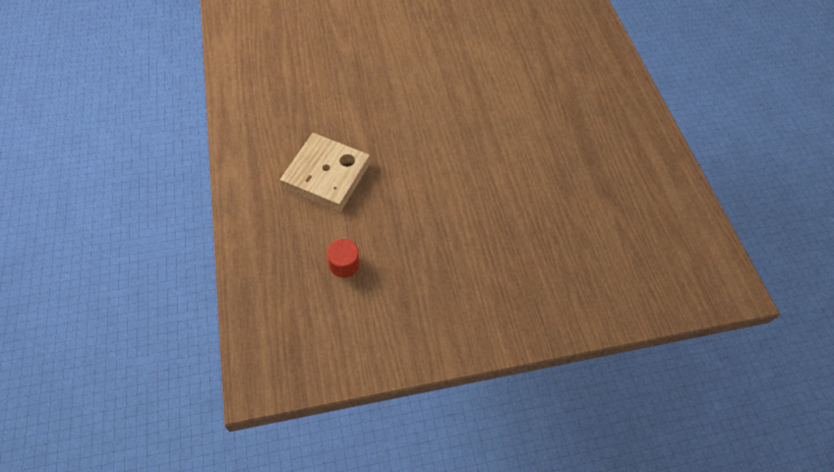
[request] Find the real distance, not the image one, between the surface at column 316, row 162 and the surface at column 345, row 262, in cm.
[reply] 16.0cm
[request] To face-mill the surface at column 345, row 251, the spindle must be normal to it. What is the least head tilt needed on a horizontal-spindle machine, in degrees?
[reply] 90 degrees
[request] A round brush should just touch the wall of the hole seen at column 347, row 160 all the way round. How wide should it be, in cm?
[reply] 2.1cm
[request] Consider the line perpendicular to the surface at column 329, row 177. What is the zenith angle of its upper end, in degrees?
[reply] 0 degrees
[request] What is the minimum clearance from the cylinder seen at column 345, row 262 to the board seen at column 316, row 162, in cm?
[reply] 5.7cm
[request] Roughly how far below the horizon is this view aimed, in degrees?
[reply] 60 degrees
